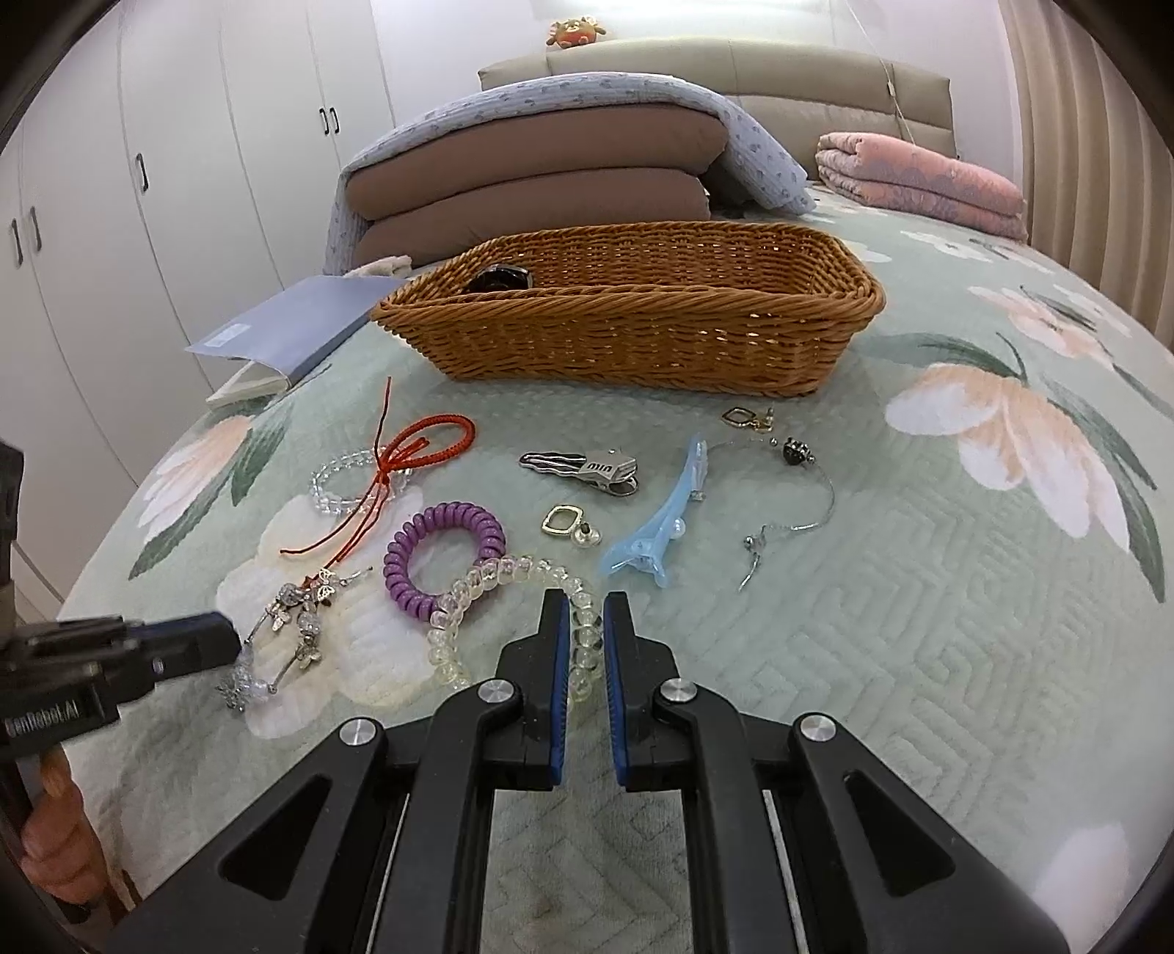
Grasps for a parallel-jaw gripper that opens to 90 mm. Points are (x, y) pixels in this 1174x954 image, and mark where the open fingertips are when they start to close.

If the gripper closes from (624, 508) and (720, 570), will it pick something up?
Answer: Yes

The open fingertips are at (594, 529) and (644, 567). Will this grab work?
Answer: No

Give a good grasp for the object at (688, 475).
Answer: [[638, 504], [721, 522]]

